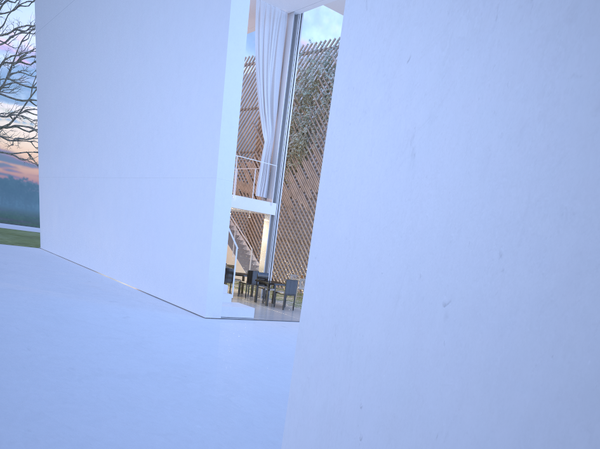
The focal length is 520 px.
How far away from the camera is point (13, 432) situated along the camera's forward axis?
2.03 meters

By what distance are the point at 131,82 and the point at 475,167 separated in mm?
7429

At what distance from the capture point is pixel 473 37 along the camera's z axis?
0.93 meters

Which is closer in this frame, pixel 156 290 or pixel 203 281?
pixel 203 281

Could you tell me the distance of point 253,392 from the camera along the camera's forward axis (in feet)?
10.2

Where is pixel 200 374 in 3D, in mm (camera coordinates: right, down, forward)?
(-664, 934, 3372)

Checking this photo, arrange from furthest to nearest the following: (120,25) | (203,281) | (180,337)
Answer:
1. (120,25)
2. (203,281)
3. (180,337)

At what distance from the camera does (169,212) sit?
661cm

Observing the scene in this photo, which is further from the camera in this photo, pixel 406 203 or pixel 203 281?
pixel 203 281

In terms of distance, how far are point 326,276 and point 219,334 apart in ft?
13.0

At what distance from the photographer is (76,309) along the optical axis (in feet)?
16.9

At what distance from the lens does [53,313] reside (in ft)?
15.6

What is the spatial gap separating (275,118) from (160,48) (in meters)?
1.96

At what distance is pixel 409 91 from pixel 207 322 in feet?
15.6

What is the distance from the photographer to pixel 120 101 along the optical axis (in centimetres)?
803

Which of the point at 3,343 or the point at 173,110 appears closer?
the point at 3,343

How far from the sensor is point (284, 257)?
10.8 meters

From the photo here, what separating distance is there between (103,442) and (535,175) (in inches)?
76.5

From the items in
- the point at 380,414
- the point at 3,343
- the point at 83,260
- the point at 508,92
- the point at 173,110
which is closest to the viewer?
the point at 508,92

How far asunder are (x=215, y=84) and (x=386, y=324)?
5.24 m

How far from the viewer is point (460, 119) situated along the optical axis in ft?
3.01

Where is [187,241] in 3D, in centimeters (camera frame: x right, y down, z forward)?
(-125, 18, 617)

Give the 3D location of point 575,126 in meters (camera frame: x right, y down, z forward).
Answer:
(0.35, -0.11, 0.77)
